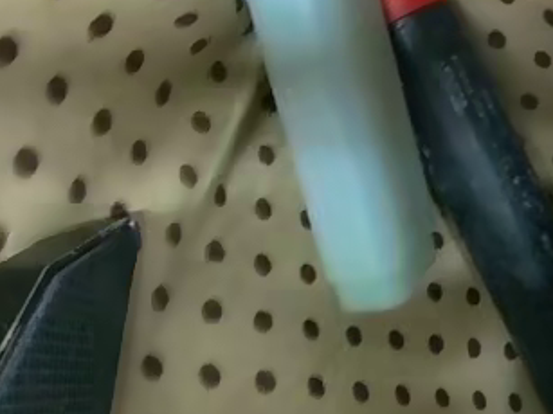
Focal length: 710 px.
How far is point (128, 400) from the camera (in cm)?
9.9
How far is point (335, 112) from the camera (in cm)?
11.3
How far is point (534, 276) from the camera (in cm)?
11.3
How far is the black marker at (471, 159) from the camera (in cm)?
11.1
